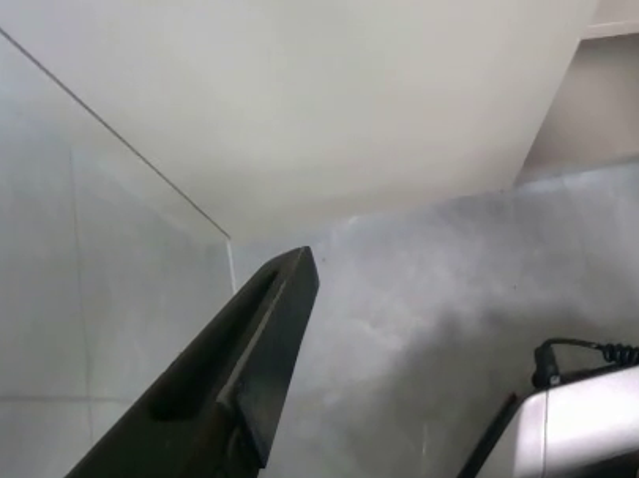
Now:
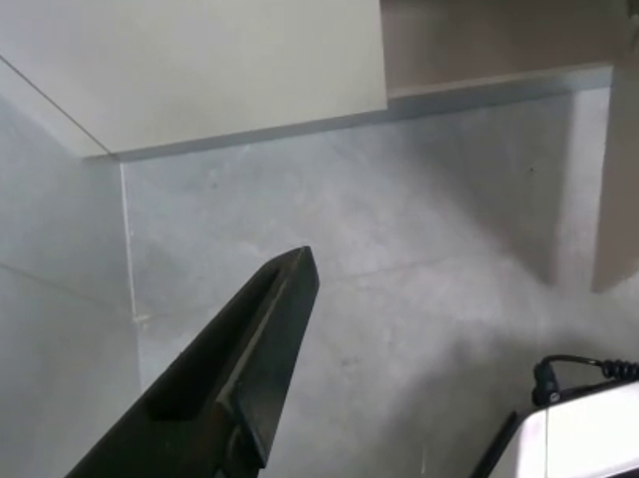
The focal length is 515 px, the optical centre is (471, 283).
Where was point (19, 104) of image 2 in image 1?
[161, 215]
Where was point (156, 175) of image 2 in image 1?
[262, 250]
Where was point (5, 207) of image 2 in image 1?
[159, 336]
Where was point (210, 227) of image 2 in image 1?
[321, 306]
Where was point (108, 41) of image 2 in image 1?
[270, 161]
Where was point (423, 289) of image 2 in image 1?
hidden
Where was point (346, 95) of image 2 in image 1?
[481, 181]
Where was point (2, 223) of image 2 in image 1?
[160, 355]
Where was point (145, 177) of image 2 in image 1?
[251, 252]
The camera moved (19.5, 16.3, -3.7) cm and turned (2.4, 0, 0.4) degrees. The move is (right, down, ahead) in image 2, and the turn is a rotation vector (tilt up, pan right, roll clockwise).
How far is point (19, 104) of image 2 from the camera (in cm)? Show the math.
Match in image 1: (161, 215)
Lens distortion: small
With the camera's turn undone = (161, 215) rotated by (-2.4, 0, -0.4) degrees = (162, 239)
Disparity in x = 162 - 19 = 143 px
Pixels from centre = 162 - 471 = -309 px
Depth = (focal length * move right - pixels from centre * move ahead) / disparity = (515 * 19.5 - (-309) * (-3.7)) / 143 = (10042.5 - 1143.3) / 143 = 8899.2 / 143 = 62.2 cm
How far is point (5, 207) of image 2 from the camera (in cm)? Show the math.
Match in image 1: (159, 336)
Lens distortion: too large to triangulate
Estimated depth ~ 56.4 cm
